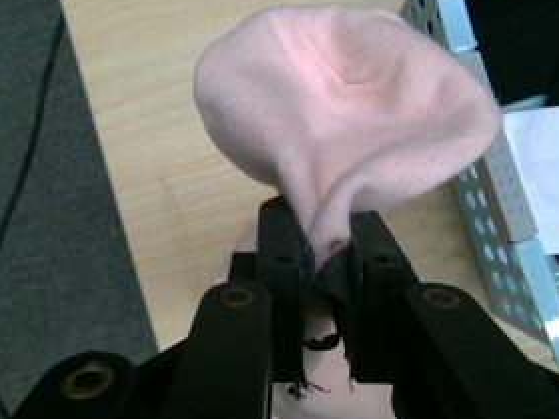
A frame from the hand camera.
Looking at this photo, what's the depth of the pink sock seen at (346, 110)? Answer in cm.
9.9 centimetres
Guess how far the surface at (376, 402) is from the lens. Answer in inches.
4.3 inches
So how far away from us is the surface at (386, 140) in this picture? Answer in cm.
9.3 centimetres
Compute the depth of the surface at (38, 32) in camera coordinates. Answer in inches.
35.4 inches
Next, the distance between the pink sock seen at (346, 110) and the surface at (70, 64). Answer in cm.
95.9 centimetres
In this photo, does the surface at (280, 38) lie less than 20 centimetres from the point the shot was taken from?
yes
